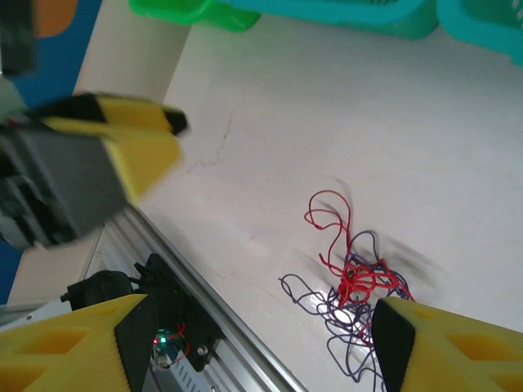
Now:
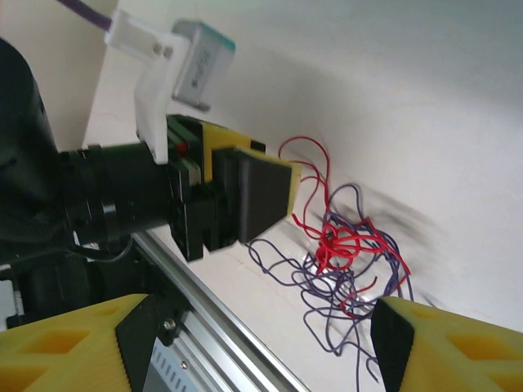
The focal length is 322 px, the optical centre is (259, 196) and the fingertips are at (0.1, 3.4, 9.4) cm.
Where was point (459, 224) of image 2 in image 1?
[458, 267]
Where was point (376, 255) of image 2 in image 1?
[389, 290]
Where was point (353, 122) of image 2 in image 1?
[370, 180]
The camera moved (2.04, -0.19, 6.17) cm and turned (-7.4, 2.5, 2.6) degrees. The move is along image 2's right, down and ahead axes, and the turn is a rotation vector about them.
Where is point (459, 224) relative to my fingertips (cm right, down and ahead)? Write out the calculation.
Match in image 1: (458, 267)
Lens distortion: small
Corrected for the turn = (458, 267) rotated by (7.4, -2.5, -2.6) degrees = (438, 215)
Shift in x = 438 − 459 = -21 px
Pixels from centre = 438 − 259 = 179 px
Depth = (focal length × move right − pixels from centre × move ahead) / shift = (322 × 2.04 − 179 × 6.17) / (-21) = (656.88 − 1104.43) / (-21) = -447.55 / (-21) = 21.3 cm
Right of the camera = (x − centre x) × depth / focal length = (459 − 259) × 21.3 / 322 = 13.2 cm
Down from the camera = (y − centre y) × depth / focal length = (224 − 196) × 21.3 / 322 = 1.9 cm
From the fingertips = (right, down, depth) − fingertips = (13.2, 1.9, 21.3) − (0.1, 3.4, 9.4) = (13.1, -1.5, 11.9) cm
Between the fingers? no
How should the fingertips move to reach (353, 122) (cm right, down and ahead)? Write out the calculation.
Match in image 1: (370, 180)
Lens distortion: small
Corrected for the turn = (370, 180) rotated by (7.4, -2.5, -2.6) degrees = (354, 134)
Shift in y = 134 − 122 = 12 px
Pixels from centre = 134 − 196 = -62 px
Depth = (focal length × move down − pixels from centre × move ahead) / shift = (322 × (-0.19) − (-62) × 6.17) / 12 = (-61.18 − (-382.54)) / 12 = 321.36 / 12 = 26.8 cm
Right of the camera = (x − centre x) × depth / focal length = (353 − 259) × 26.8 / 322 = 7.8 cm
Down from the camera = (y − centre y) × depth / focal length = (122 − 196) × 26.8 / 322 = -6.2 cm
From the fingertips = (right, down, depth) − fingertips = (7.8, -6.2, 26.8) − (0.1, 3.4, 9.4) = (7.7, -9.6, 17.4) cm
Between the fingers? no
